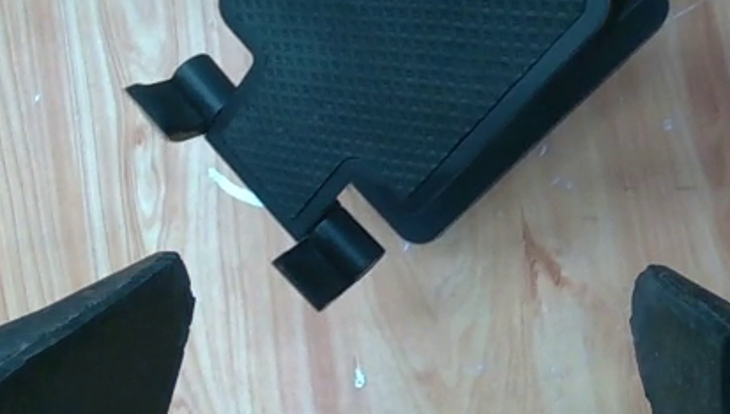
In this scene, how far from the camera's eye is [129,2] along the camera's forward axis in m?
0.274

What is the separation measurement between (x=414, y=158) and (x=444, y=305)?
91 mm

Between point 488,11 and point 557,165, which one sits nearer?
point 488,11

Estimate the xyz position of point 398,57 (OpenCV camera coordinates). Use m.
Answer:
(0.008, -0.032, 0.162)

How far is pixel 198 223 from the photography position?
0.874 ft

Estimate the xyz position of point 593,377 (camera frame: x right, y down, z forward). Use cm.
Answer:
(7.3, 5.5, 23.8)

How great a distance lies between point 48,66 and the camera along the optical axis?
279 millimetres

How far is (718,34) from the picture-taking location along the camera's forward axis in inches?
9.15

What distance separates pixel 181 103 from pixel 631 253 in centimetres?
14.4

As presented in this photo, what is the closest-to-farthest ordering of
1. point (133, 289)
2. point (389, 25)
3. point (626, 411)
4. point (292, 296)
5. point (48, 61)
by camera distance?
point (133, 289)
point (389, 25)
point (626, 411)
point (292, 296)
point (48, 61)

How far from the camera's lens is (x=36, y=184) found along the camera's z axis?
0.916 feet

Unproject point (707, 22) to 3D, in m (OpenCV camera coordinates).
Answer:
(0.111, -0.060, 0.233)

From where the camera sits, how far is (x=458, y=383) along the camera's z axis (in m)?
0.247

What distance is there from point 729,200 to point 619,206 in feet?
0.113

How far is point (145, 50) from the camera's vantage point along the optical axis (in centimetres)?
27.2

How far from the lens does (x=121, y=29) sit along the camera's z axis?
0.899 feet

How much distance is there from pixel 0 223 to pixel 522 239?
183 mm

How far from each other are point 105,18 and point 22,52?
1.31 inches

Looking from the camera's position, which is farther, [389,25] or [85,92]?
[85,92]

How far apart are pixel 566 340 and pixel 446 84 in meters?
0.118

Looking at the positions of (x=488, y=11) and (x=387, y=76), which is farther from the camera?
(x=387, y=76)

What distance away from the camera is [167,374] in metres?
0.143

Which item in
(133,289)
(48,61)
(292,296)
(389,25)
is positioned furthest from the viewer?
(48,61)
